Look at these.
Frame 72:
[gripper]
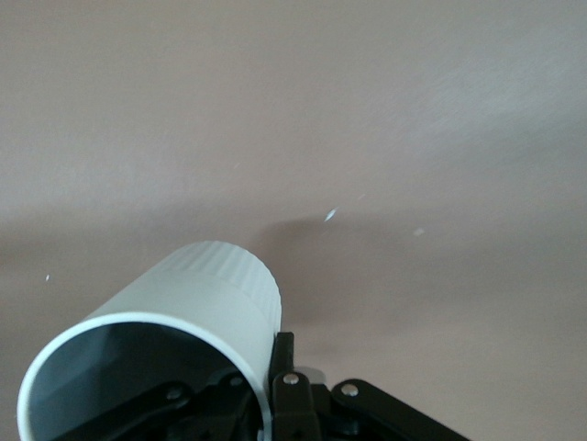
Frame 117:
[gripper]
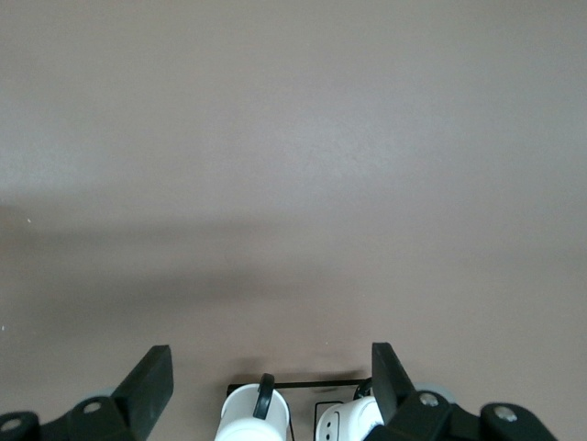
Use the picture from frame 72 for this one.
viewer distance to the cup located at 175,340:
18.2 cm
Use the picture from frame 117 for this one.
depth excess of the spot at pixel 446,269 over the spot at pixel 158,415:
41.7 cm
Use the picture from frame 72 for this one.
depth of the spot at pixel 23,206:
27.0 cm
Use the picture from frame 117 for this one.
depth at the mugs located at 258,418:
42.0 cm
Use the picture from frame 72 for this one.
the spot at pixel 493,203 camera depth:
24.8 cm
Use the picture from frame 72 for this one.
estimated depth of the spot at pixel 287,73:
24.2 cm
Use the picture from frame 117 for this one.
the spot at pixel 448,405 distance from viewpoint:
10.3 cm
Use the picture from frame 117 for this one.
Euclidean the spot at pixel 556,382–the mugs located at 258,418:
50.4 cm
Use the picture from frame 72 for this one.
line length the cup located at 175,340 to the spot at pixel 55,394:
6.1 cm
